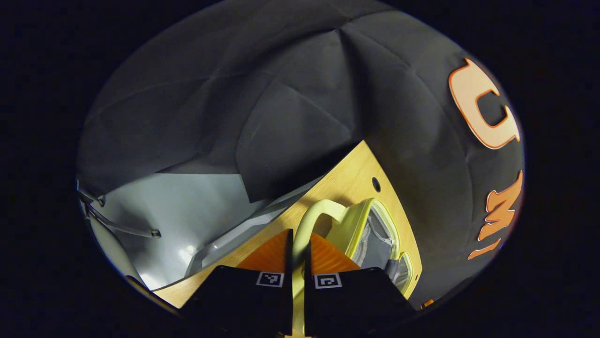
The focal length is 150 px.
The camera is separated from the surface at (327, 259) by 9.1 centimeters.
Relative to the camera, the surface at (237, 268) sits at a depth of 6.6 centimeters.
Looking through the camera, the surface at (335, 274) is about 6.6 centimeters away.
